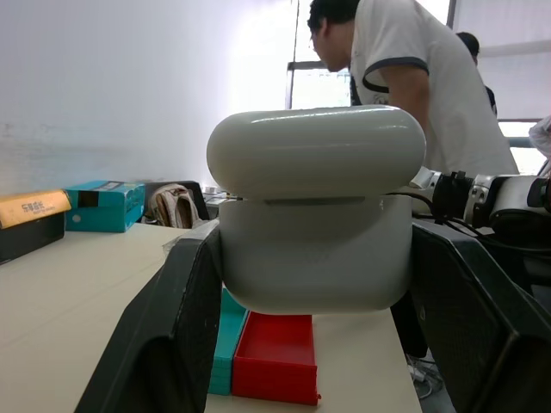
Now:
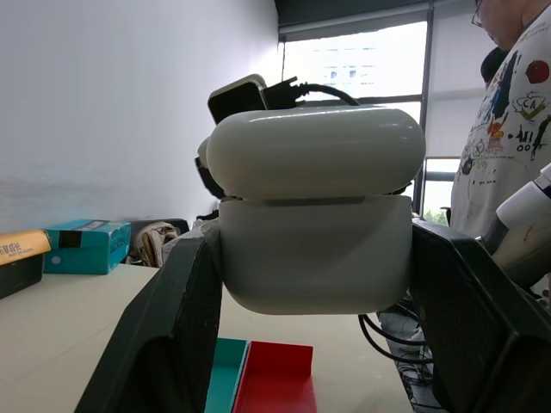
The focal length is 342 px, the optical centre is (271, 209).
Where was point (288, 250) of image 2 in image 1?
moved
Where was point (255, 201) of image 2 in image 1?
on the gripper
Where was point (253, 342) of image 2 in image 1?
hidden
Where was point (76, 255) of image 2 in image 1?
[94, 213]
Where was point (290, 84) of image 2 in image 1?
moved
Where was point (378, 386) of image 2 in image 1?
[373, 334]
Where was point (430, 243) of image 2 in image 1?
on the gripper
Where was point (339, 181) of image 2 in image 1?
on the gripper
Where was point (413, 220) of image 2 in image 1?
on the gripper
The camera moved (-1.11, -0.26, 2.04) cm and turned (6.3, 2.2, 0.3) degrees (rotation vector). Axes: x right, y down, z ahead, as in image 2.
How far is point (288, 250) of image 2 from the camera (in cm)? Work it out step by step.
Same point in image 1: it moved, so can't triangulate
Depth: about 8.8 cm
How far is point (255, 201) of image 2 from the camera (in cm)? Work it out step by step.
Same point in image 1: it moves with the camera, so can't triangulate
Depth: about 8.9 cm
